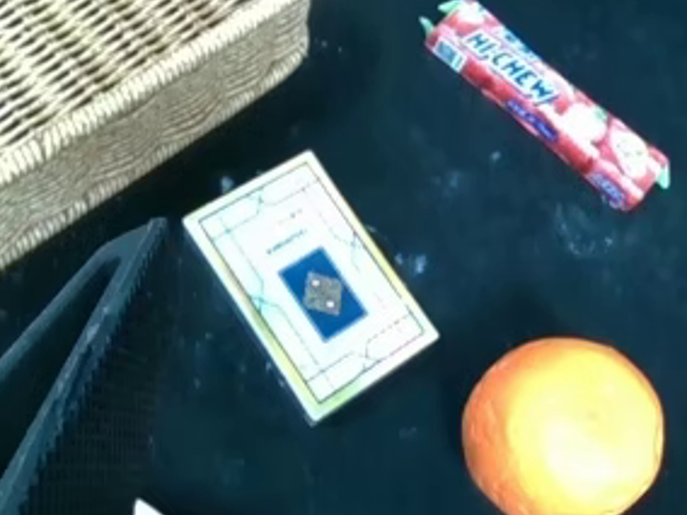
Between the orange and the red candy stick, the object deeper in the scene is the red candy stick.
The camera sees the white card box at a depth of 12.2 inches.
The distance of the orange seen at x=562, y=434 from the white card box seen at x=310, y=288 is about 4.4 inches.
